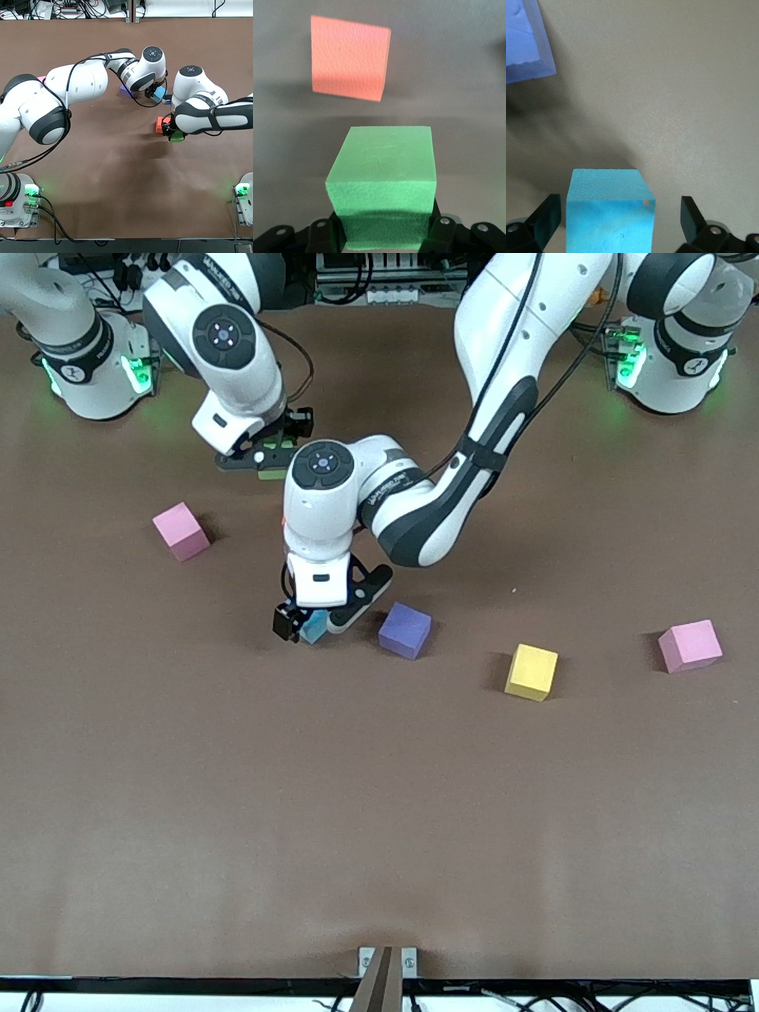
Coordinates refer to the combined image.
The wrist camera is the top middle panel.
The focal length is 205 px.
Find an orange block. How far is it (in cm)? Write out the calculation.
Pixel: (350, 64)
Opposite edges: (311, 53), (387, 64)
Apparent size = √((387 − 311)² + (64 − 53)²) = 77 px
Physical size ≈ 6.0 cm
Distance from the camera = focal length × physical size / apparent size = 205 × 6.0 / 77 = 16.0 cm
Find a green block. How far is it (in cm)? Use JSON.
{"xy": [383, 182], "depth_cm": 10.8}
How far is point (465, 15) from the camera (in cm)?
20.5
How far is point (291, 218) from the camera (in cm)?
32.0
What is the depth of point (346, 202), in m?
0.114
